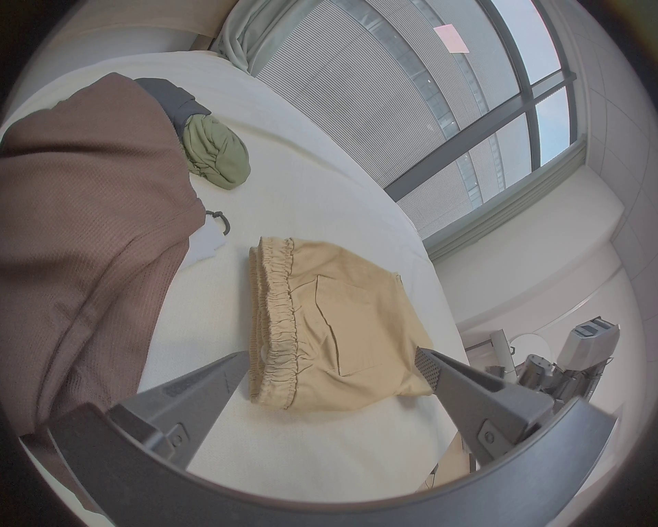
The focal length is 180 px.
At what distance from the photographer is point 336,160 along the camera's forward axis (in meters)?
0.686

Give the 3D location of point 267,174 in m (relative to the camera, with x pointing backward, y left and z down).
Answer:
(-0.288, 0.111, -0.160)

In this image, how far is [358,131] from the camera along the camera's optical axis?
1.065 m

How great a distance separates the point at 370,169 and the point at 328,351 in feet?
4.744

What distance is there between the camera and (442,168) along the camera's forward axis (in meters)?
1.156

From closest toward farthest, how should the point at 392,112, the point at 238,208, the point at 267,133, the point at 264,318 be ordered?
the point at 264,318 → the point at 238,208 → the point at 267,133 → the point at 392,112

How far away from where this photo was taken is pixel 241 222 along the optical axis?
208mm

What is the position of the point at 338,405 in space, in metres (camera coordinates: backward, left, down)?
(-0.147, -0.010, 0.140)

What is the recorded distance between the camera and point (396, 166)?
128.1 centimetres

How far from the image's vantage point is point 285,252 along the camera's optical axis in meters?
0.173

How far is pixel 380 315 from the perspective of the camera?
0.309 m

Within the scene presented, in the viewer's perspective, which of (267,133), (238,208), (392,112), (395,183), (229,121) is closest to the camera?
(238,208)

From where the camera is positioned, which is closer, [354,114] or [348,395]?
[348,395]

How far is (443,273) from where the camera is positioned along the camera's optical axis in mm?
1870

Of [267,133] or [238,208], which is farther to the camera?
[267,133]

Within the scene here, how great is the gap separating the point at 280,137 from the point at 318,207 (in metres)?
0.239

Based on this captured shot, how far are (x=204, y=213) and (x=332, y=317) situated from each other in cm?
18.5

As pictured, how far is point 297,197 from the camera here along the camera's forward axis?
0.325 meters

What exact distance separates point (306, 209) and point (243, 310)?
0.226 meters

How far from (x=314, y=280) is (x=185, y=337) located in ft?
0.486

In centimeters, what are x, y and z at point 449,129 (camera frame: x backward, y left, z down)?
(-102.4, -94.9, -106.1)

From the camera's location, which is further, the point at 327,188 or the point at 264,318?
the point at 327,188

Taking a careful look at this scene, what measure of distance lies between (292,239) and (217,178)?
0.143 meters
